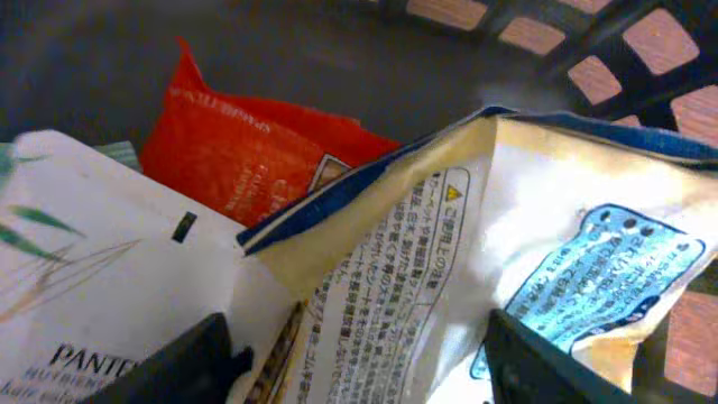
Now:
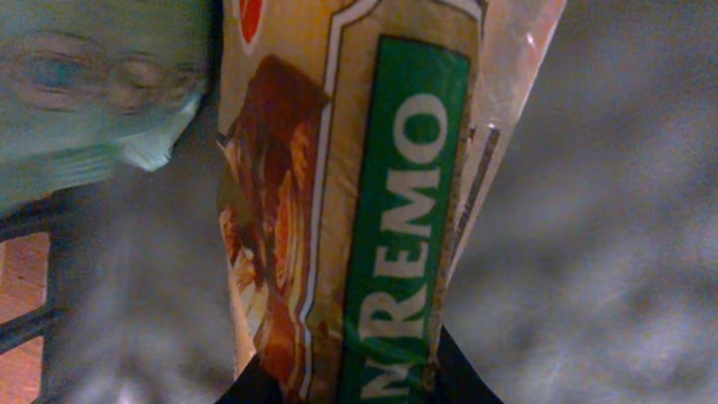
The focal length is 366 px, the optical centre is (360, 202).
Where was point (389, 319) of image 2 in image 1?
moved
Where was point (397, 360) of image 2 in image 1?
moved
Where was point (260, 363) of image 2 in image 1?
on the gripper
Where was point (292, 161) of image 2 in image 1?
moved
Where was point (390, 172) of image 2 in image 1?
out of view
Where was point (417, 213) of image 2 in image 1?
out of view
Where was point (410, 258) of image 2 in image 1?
out of view
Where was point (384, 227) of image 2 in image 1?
out of view
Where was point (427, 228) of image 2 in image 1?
out of view
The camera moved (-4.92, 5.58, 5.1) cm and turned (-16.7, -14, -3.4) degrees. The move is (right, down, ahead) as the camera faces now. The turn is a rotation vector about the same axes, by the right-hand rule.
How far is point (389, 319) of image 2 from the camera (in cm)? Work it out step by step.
In image 1: it moved, so can't triangulate
Estimated depth ≈ 5.9 cm
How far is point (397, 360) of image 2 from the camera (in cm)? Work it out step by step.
In image 1: it moved, so can't triangulate
Estimated depth ≈ 6.0 cm
